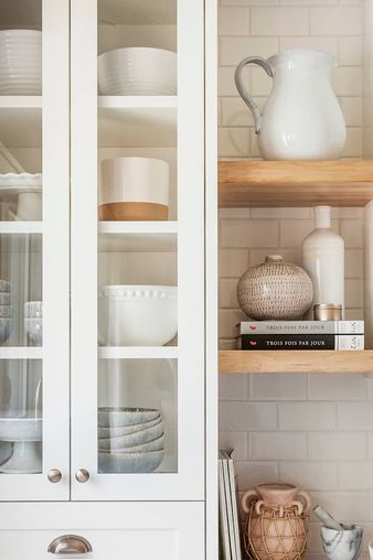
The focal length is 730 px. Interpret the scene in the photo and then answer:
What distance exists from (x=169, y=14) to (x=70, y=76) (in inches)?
10.7

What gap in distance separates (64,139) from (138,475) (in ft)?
2.58

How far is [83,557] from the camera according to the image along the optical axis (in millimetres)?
1628

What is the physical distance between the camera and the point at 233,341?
1.99m

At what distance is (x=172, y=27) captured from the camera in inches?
68.7

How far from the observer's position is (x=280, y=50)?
2.10m

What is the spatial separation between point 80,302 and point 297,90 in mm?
740

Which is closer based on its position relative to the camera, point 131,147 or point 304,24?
point 131,147

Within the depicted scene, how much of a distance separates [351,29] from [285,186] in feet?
1.97

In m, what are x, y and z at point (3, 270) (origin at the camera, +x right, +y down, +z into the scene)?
(-0.42, -0.02, 1.68)

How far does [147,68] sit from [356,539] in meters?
1.25

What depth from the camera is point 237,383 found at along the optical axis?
2.01 metres

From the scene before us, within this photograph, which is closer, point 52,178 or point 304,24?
point 52,178

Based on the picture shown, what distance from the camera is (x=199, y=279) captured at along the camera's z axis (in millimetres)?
1683

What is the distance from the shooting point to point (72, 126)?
171 centimetres

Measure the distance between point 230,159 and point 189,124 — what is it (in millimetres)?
389

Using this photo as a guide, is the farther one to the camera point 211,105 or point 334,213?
point 334,213

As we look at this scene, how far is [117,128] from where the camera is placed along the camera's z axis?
1.72 m

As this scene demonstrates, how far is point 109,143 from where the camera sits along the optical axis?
1723mm

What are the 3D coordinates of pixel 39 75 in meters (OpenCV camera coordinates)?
(-0.34, -0.47, 1.72)

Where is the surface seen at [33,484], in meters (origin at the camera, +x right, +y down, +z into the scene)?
(-0.35, 0.46, 1.63)
